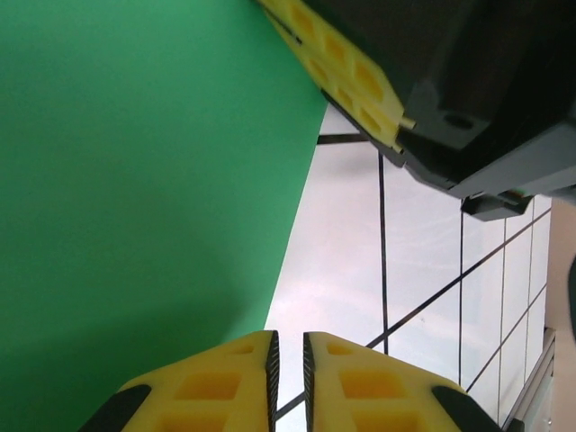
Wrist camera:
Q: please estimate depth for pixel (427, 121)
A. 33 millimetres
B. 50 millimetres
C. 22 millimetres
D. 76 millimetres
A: D
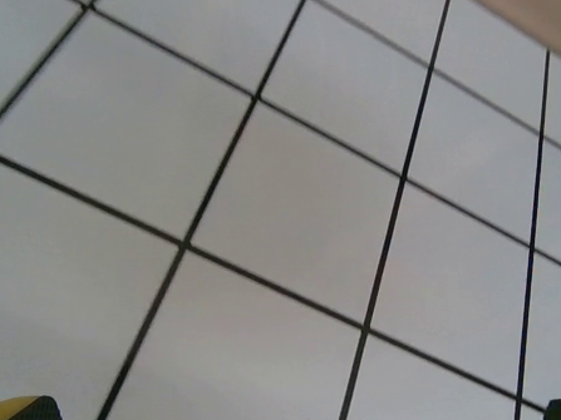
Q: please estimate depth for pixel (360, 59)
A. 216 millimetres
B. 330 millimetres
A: B
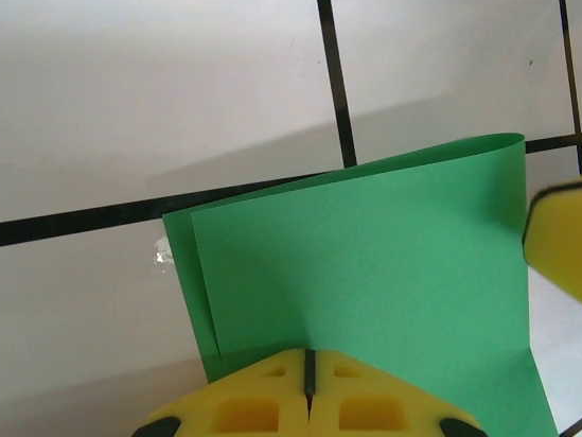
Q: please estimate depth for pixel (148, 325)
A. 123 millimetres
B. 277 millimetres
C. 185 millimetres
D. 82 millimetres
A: D
